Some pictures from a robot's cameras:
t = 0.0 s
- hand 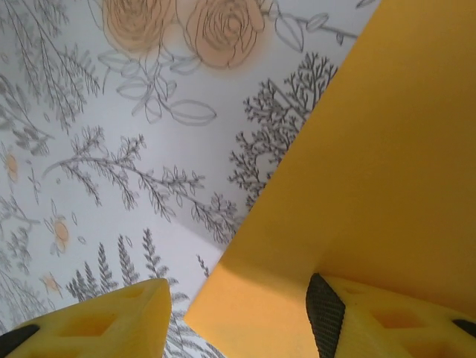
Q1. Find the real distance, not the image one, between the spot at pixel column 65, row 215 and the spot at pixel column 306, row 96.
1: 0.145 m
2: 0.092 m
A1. 1

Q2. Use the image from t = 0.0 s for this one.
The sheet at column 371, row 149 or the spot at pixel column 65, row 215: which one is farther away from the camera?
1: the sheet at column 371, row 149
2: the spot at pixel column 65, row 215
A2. 2

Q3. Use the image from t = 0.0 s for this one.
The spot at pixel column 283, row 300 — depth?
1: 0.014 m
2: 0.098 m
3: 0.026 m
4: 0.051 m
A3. 2

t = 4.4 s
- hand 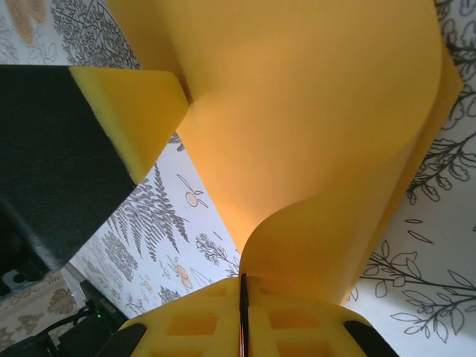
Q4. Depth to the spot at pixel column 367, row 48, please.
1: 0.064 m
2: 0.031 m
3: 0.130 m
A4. 1

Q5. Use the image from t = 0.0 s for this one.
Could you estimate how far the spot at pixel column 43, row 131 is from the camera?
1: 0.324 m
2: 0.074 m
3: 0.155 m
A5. 3

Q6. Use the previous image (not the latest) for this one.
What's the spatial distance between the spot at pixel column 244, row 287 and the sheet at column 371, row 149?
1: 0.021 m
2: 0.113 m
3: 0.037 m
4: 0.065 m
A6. 4

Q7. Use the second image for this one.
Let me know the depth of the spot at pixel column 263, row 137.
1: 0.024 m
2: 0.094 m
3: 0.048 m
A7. 2

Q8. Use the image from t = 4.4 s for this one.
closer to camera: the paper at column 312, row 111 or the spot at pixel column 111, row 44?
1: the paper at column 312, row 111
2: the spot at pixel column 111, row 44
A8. 1

